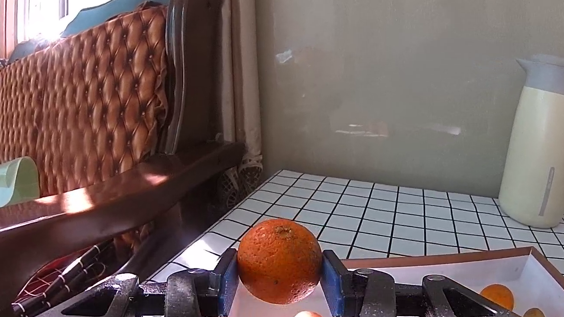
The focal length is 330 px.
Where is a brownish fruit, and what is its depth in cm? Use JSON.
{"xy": [279, 254], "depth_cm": 13.0}
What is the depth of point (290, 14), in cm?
58.2
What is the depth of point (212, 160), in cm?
53.0
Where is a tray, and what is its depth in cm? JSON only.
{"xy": [532, 277], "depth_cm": 26.6}
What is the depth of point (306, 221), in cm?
45.7
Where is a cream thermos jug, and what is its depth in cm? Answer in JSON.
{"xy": [544, 143], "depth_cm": 36.0}
